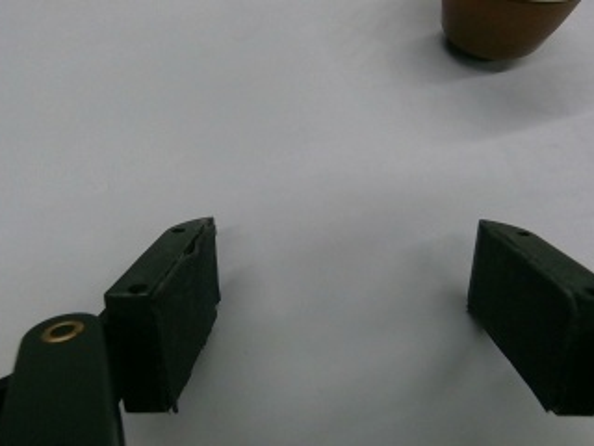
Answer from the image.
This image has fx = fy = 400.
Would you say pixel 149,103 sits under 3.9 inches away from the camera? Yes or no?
No.
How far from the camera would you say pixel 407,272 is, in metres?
Maybe 0.156 metres.
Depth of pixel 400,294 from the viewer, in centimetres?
15.1 centimetres from the camera.
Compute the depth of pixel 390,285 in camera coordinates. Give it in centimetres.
The camera is 15.3 centimetres from pixel 390,285.
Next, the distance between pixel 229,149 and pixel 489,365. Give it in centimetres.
About 13.7 centimetres.
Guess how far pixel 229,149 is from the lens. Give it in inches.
That's 7.3 inches.
